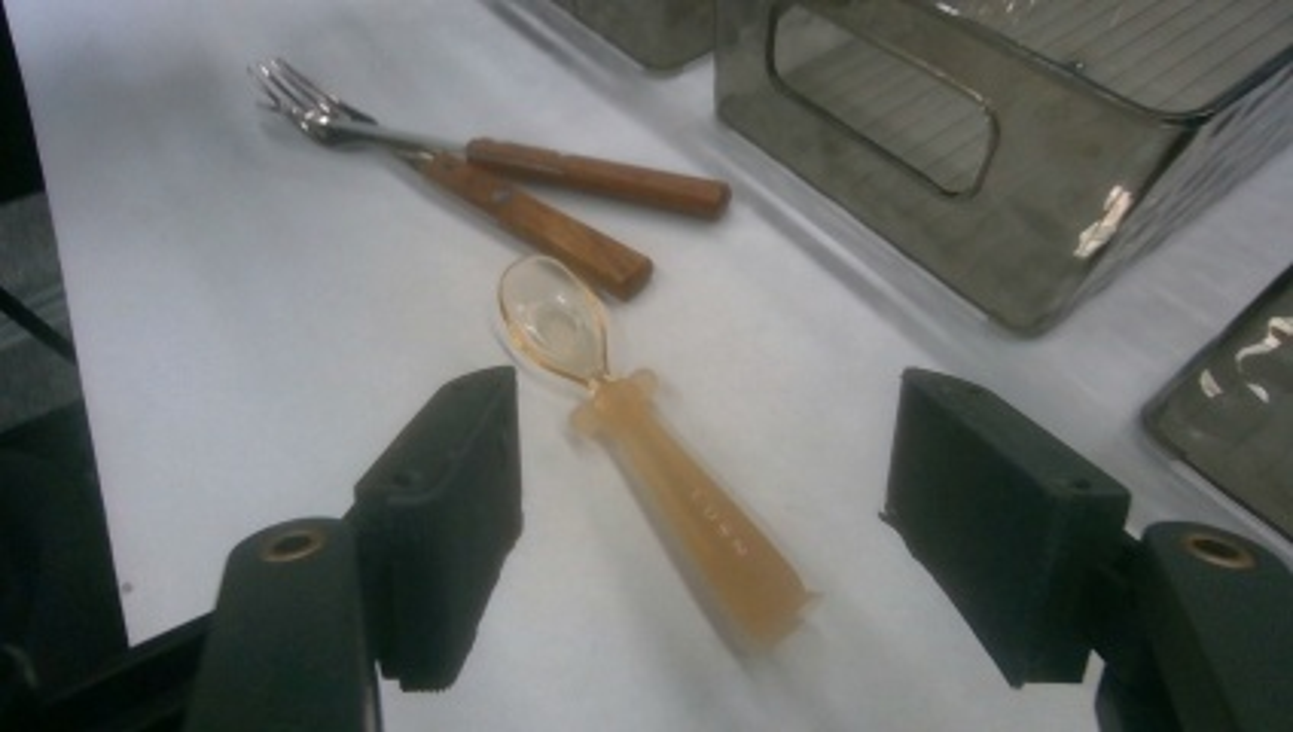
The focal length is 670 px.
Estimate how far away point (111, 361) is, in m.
0.22
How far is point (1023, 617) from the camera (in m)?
0.07
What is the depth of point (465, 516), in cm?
7.5
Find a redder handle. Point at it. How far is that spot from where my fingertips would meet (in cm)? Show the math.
Where the fingertips would meet: pixel (697, 405), depth ≈ 11.2 cm
Redder handle: pixel (663, 190), depth ≈ 22.9 cm
Ahead = object depth - fingertip depth = 22.9 - 11.2 = 11.7 cm
Right of the fingertips ≈ -0.3 cm
Down from the fingertips ≈ -6.7 cm
Straight-line distance = √(ahead² + right² + down²) = √(11.7² + (-0.3)² + (-6.7)²) = 13.5 cm
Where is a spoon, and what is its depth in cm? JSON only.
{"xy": [553, 312], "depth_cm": 21.4}
